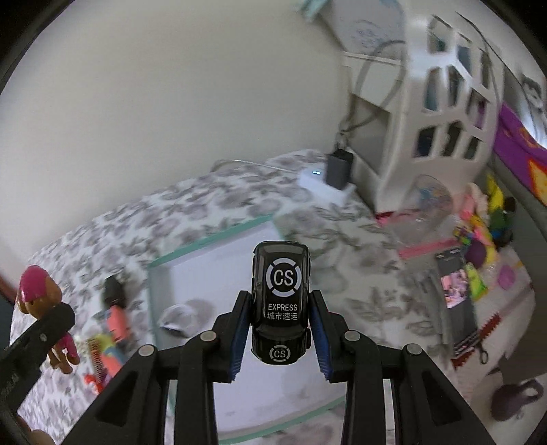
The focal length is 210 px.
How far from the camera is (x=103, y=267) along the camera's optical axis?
13.39 inches

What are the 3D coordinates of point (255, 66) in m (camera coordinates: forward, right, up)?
(0.344, -0.048, 0.386)

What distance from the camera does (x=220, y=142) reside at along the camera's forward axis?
46.4cm

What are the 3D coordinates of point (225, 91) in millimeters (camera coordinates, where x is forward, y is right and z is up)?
(374, -115, 334)

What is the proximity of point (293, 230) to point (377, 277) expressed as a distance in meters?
0.158

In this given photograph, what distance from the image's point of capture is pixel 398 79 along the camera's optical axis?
23.7 cm

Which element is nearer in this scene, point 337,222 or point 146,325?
point 146,325

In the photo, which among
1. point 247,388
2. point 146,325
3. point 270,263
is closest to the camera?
point 270,263

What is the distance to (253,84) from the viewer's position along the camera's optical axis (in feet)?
1.235

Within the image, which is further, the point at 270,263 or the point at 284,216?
the point at 284,216

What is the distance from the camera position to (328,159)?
335mm

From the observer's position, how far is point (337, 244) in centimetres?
33.0

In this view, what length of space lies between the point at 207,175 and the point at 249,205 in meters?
0.174

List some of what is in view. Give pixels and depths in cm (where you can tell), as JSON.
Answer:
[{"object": "white-and-black watch", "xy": [178, 318], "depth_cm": 27.0}, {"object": "white shelf", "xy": [444, 103]}]

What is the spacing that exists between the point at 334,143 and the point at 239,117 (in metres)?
0.277

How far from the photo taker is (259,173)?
46.6 cm

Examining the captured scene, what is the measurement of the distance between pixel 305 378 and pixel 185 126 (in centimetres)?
53.4

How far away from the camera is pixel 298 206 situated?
390 mm
